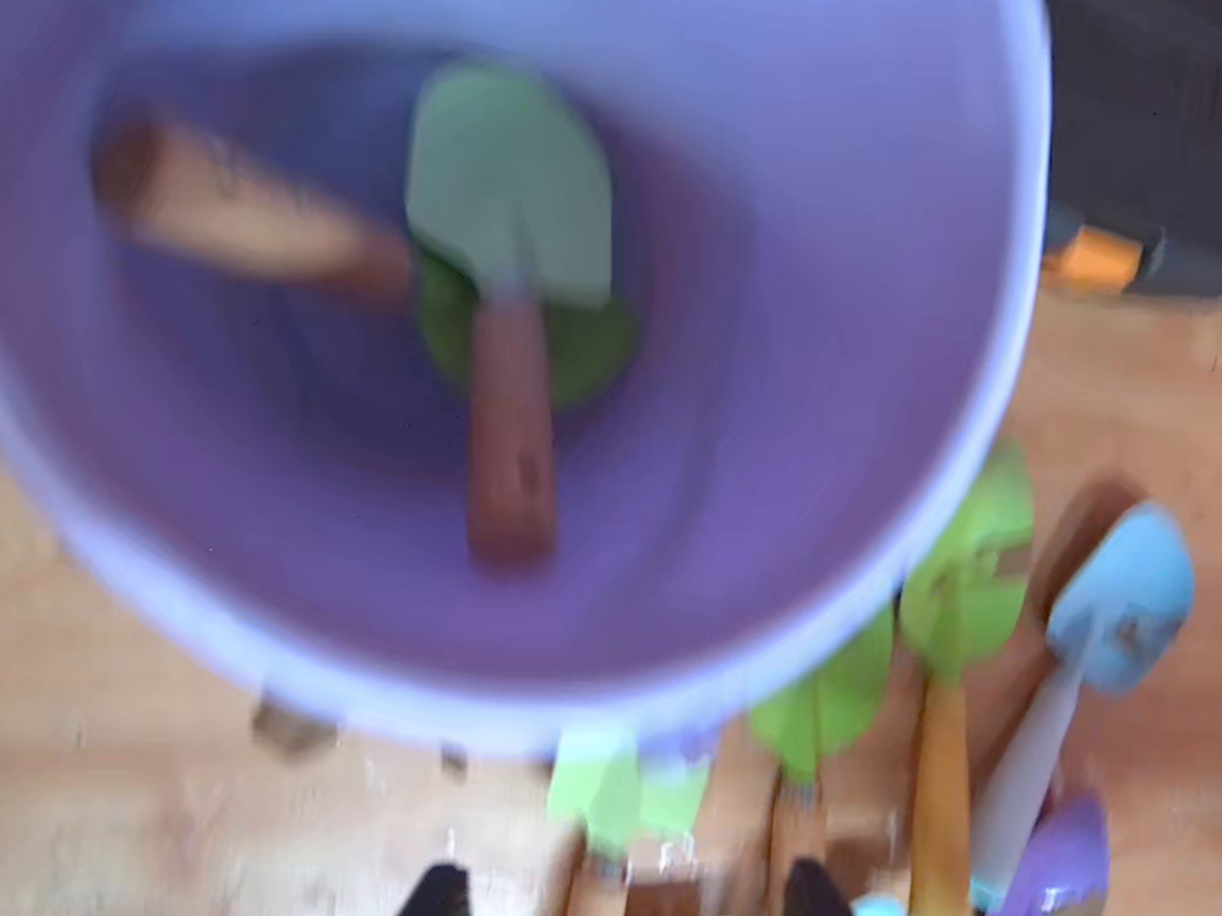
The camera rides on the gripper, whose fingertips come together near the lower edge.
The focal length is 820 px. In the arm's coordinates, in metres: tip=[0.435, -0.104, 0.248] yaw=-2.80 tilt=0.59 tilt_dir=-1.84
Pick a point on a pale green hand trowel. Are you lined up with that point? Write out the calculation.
Pale green hand trowel: at (481, 104)
Spot straight below the gripper: (510, 756)
Gap right in the picture ≈ 0.022 m (measured parallel to the ground, though from here the point appears left of the landing spot)
Gap up in the picture ≈ 0.154 m
Picture right, in the arm's axes = (cos(yaw), sin(yaw)) = (cos(-2.80), sin(-2.80)) = (-0.942, -0.335)
Picture up, in the arm's axes = (-sin(yaw), cos(yaw)) = (0.335, -0.942)
Move = gap right · picture right + gap up · picture up = 0.022 · (-0.942, -0.335) + 0.154 · (0.335, -0.942) = (0.031, -0.152) m
Target = tip + move = (0.435, -0.104) + (0.031, -0.152) = (0.466, -0.256) m
Distance to move = √(0.031² + (-0.152)²) = 0.155 m
Lined up (within 0.02 m)? 0.155 ≥ 0.02, so no
